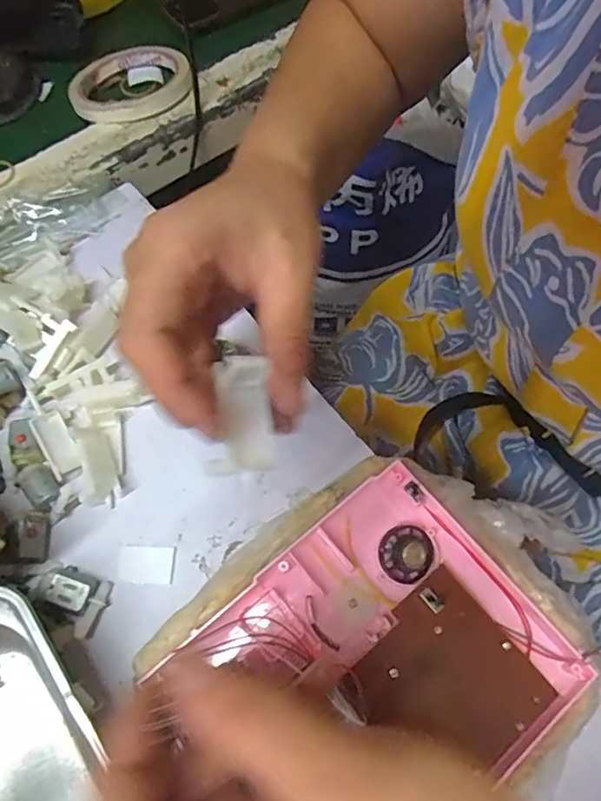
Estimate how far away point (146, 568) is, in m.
0.299
